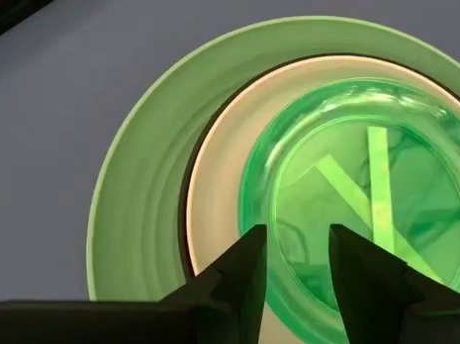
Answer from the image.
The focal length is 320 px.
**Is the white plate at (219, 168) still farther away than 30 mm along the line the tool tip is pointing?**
yes

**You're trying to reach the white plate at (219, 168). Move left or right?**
left

